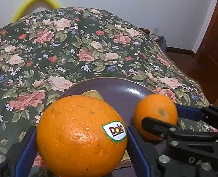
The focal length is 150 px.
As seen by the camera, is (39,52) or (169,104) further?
(39,52)

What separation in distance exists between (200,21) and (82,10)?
2008mm

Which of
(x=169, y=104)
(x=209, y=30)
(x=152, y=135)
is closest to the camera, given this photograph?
(x=152, y=135)

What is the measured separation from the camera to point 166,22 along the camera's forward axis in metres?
1.658

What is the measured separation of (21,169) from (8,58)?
36.3cm

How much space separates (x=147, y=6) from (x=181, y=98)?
57.29 inches

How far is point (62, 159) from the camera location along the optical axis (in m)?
0.077

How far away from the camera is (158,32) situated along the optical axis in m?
1.728

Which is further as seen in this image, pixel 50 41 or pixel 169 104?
pixel 50 41

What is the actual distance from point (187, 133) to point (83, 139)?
0.109 meters

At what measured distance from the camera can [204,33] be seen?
1.839m

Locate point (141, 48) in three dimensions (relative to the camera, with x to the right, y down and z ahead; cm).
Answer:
(10.4, -12.4, 46.3)

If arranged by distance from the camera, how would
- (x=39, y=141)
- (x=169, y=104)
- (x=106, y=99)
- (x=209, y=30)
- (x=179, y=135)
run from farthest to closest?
(x=209, y=30)
(x=106, y=99)
(x=169, y=104)
(x=179, y=135)
(x=39, y=141)

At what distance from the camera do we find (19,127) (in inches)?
6.90

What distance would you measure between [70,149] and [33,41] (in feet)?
1.391

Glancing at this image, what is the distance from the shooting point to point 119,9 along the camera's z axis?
1.378m

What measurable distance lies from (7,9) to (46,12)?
0.919 metres

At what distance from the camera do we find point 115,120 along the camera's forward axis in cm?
10.0

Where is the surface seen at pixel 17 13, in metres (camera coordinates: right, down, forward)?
(-0.753, -0.649, 1.036)

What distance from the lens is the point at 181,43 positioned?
1.993 metres

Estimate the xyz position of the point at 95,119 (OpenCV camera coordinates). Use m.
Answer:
(-0.008, 0.018, 0.091)

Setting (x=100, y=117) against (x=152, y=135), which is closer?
(x=100, y=117)

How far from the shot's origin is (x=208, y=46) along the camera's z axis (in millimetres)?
1814
